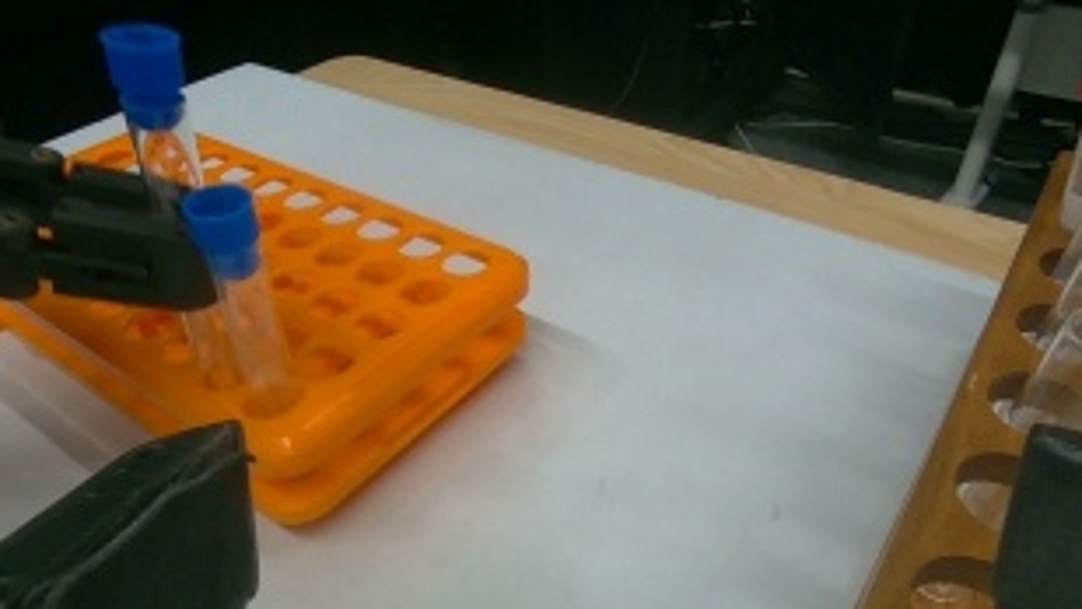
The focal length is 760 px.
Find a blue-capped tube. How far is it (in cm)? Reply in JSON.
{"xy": [218, 208], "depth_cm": 18.3}
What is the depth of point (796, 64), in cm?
201.5
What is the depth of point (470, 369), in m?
0.280
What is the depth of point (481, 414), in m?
0.290
